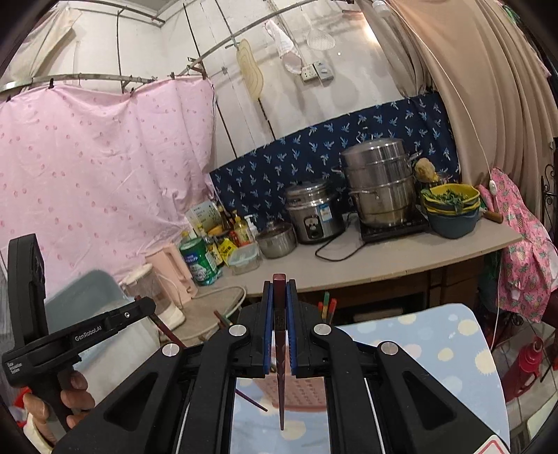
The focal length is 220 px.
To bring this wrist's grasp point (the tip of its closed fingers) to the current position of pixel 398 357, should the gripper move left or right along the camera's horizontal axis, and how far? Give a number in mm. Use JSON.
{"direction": "right", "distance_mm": 38}

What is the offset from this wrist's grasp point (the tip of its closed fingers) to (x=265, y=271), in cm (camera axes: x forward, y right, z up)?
(78.4, -6.6, -12.0)

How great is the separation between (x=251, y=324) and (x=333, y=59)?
1.387 metres

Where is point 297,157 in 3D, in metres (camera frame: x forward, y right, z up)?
(1.124, 0.091, 0.420)

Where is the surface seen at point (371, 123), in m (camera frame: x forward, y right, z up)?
(0.931, 0.463, 0.565)

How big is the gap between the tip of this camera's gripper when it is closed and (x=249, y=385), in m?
0.446

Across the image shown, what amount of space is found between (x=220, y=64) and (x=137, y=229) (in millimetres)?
1185

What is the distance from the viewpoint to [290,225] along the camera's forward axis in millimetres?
1016

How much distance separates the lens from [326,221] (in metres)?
0.937

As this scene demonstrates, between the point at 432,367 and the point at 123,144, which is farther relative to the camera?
the point at 123,144

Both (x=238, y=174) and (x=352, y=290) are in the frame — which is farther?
(x=238, y=174)

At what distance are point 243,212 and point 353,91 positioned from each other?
3.365 feet

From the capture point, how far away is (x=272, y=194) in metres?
1.279

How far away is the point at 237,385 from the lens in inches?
16.94

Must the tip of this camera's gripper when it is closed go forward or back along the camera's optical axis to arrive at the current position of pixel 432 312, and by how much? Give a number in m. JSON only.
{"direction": "forward", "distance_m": 0.283}

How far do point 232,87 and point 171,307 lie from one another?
1.310m

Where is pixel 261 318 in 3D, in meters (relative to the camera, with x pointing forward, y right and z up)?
(0.086, -0.008, -0.035)

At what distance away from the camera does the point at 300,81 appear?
1.038m

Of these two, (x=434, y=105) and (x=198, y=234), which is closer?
(x=434, y=105)

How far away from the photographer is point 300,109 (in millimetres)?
1115

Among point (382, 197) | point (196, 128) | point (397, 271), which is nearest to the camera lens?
point (397, 271)

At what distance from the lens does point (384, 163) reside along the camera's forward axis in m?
0.669

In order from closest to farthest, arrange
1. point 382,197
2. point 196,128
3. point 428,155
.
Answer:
point 382,197
point 428,155
point 196,128

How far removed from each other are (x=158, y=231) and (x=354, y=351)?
1048 mm

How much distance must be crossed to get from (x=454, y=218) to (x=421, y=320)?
37.2 cm

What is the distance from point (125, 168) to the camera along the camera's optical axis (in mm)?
764

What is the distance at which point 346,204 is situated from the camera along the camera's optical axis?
1.172m
